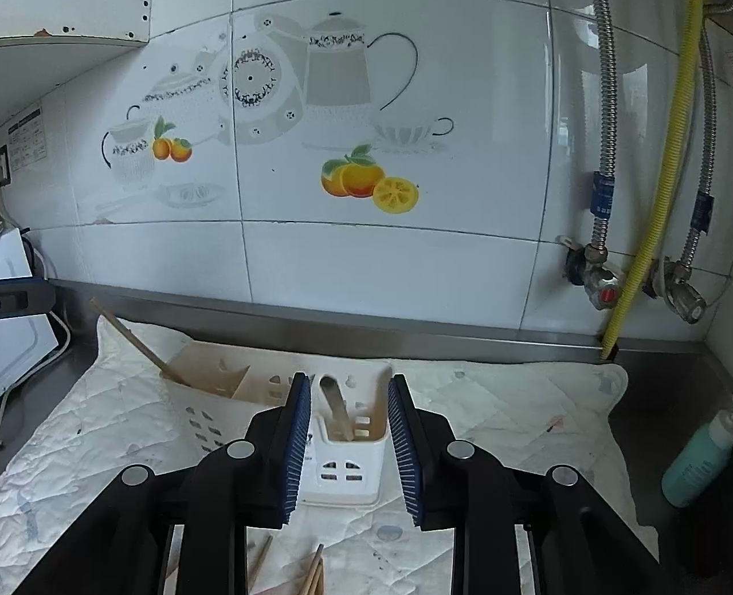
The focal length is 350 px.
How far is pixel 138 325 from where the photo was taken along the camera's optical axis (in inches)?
17.85

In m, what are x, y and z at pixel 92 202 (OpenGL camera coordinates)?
(-0.421, 0.148, -0.410)

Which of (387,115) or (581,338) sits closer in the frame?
(387,115)

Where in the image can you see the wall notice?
(26, 145)

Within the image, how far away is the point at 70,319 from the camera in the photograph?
1.718 feet

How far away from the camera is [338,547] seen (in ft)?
0.863

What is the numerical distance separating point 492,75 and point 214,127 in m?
0.300

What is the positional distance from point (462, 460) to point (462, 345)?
32.1cm

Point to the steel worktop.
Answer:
(679,411)

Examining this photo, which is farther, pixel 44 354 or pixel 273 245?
pixel 44 354

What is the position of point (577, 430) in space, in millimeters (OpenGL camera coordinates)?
(273, -170, -371)

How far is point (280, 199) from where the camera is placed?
0.368 meters

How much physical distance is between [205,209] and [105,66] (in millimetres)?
279

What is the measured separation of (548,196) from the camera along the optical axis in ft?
1.038

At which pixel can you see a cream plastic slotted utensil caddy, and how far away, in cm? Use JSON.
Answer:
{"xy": [347, 460], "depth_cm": 26.9}

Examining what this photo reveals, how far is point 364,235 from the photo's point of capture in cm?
37.3

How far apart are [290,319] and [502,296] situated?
24.8cm

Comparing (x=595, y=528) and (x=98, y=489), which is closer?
(x=595, y=528)

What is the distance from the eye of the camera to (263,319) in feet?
1.372

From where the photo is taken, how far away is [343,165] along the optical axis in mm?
341
